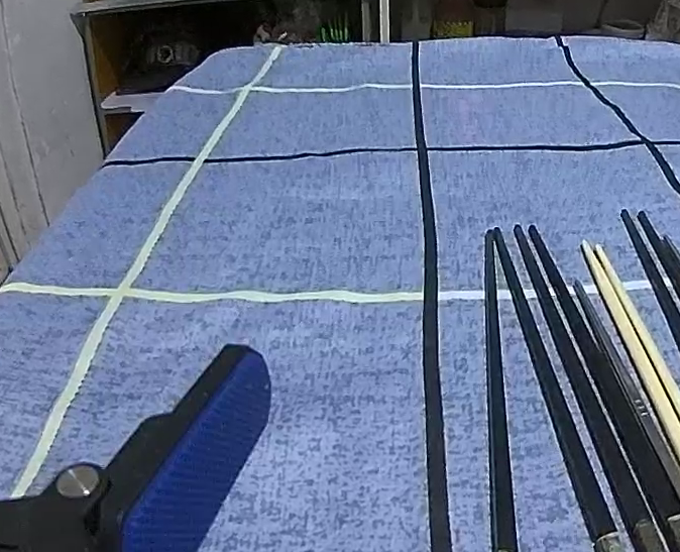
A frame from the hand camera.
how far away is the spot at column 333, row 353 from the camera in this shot About 27.5cm
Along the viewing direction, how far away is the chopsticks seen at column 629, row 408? About 22.2cm
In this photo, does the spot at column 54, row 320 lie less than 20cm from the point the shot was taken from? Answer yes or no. No
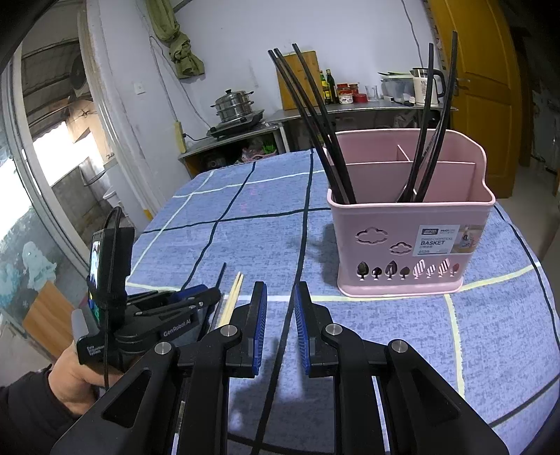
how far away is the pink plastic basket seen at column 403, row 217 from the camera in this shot About 13.6cm
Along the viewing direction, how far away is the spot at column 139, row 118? About 97.0cm
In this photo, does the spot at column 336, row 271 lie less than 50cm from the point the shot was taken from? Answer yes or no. Yes
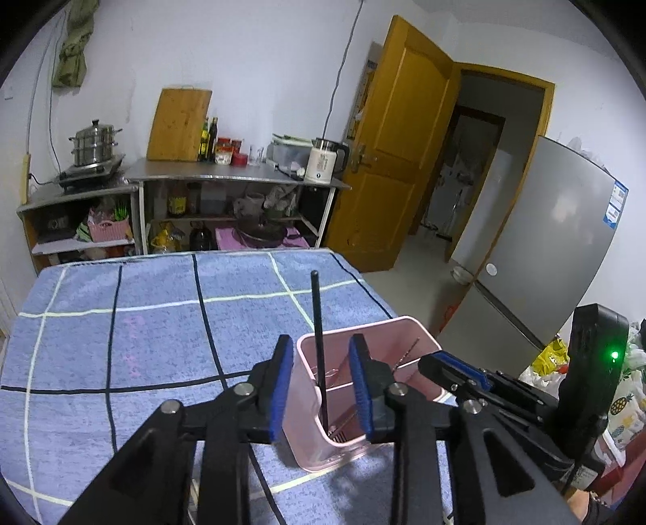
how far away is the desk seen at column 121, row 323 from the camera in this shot About 29.4cm
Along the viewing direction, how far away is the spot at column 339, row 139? About 161.7cm
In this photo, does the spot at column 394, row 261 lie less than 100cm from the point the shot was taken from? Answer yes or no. No
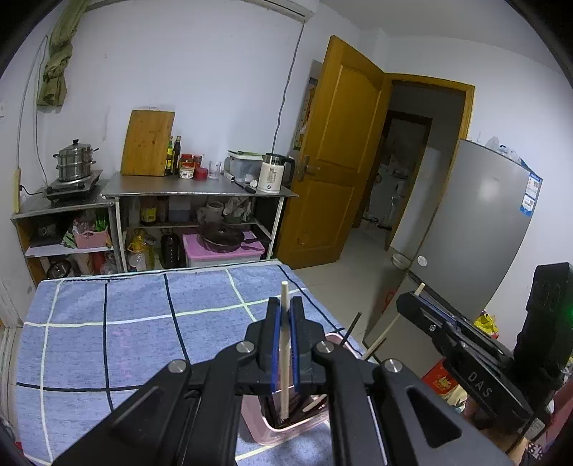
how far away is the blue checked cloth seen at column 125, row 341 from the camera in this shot About 31.2cm
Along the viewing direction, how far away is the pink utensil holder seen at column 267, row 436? About 20.5cm
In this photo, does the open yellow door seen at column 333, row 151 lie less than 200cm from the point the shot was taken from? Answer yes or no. Yes
